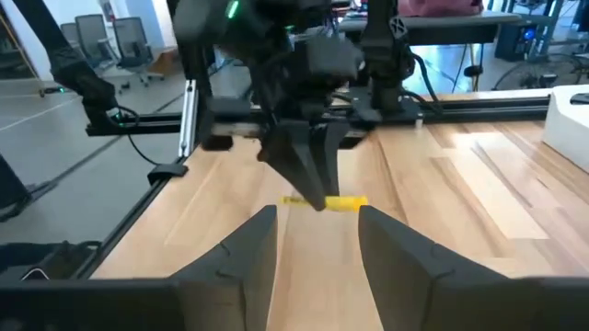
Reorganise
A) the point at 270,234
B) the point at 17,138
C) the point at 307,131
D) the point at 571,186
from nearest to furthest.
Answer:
the point at 270,234, the point at 307,131, the point at 571,186, the point at 17,138

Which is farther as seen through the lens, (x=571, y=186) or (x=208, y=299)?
(x=571, y=186)

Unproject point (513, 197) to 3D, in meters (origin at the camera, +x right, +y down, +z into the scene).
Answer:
(0.267, 0.036, 0.357)

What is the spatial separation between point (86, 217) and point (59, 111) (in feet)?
9.43

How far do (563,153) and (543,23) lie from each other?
439.7 cm

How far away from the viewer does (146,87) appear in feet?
13.86

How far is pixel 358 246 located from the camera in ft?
1.02

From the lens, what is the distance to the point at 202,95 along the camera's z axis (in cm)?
57.2

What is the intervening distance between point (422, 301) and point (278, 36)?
0.26m

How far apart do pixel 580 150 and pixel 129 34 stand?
4835mm

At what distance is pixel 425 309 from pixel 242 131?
0.721 feet

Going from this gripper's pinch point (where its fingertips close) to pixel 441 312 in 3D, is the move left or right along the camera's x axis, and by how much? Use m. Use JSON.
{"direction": "right", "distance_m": 0.019}

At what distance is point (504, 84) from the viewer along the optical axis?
2381 millimetres

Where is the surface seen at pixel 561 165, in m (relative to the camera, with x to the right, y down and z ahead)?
(0.369, -0.002, 0.405)

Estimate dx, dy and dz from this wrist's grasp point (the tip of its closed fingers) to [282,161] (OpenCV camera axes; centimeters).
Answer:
(-1.9, -2.4, 15.9)

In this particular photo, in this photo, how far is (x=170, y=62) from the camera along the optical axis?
4.53 meters

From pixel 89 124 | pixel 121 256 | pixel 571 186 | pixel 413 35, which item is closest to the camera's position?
pixel 121 256

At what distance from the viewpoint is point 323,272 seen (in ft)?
0.94

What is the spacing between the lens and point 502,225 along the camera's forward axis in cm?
31.8

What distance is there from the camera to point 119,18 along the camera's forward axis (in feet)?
12.95

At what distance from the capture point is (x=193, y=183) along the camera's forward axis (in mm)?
446

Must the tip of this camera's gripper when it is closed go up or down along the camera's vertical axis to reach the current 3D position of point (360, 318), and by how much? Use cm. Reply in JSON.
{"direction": "down", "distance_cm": 10.5}

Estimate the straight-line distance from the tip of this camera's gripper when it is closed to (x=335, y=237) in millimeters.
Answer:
227

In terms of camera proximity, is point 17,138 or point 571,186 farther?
point 17,138

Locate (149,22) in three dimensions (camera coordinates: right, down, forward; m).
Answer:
(-2.148, -2.191, 4.473)
